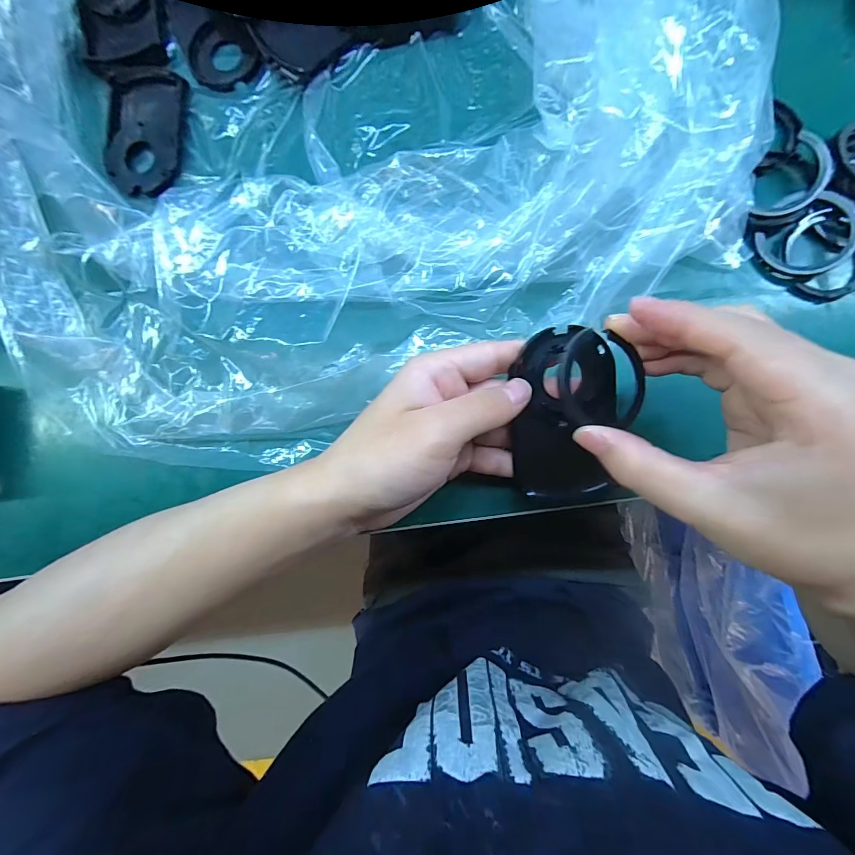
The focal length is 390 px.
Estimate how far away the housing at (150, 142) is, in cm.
28.4
